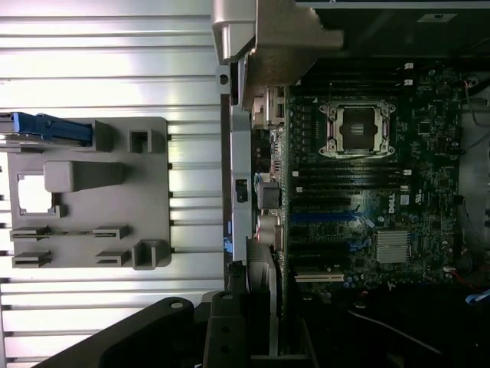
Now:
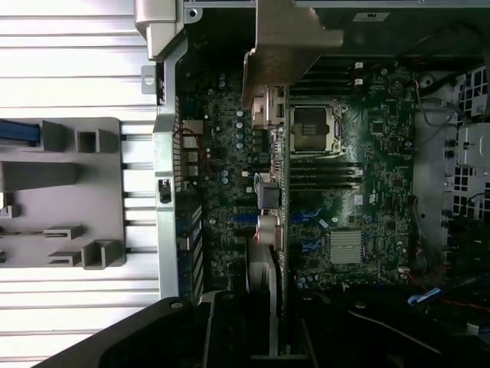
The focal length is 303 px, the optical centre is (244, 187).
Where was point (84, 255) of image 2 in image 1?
[134, 255]
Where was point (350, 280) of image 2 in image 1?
[395, 279]
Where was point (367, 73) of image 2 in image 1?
[416, 74]
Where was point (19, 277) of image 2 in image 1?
[64, 276]
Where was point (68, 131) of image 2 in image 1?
[116, 131]
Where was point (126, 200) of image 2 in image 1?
[171, 200]
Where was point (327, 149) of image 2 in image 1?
[375, 149]
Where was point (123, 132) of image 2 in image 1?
[169, 132]
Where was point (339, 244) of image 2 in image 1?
[386, 243]
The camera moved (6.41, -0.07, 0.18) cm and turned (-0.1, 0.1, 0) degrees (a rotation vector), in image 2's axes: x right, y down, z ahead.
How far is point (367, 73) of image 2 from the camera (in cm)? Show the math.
Match in image 1: (416, 74)
Lens distortion: small
With the camera's turn undone = (416, 74) rotated by (0.1, -0.1, 0) degrees = (415, 74)
Parallax in x = 415 - 367 = 48 px
Pixels from centre = 415 - 244 = 171 px
Depth = (focal length * move right - pixels from centre * move ahead) / parallax = (303 * 6.41 - 171 * 0.18) / 48 = (1942.23 - 30.78) / 48 = 1911.45 / 48 = 39.8 cm
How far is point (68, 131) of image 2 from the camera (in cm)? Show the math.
Match in image 1: (116, 131)
Lens distortion: small
With the camera's turn undone = (116, 131) rotated by (0.1, -0.1, 0) degrees = (115, 130)
Parallax in x = 115 - 68 = 47 px
Pixels from centre = 115 - 244 = -129 px
Depth = (focal length * move right - pixels from centre * move ahead) / parallax = (303 * 6.41 - (-129) * 0.18) / 47 = (1942.23 - (-23.22)) / 47 = 1965.45 / 47 = 41.8 cm
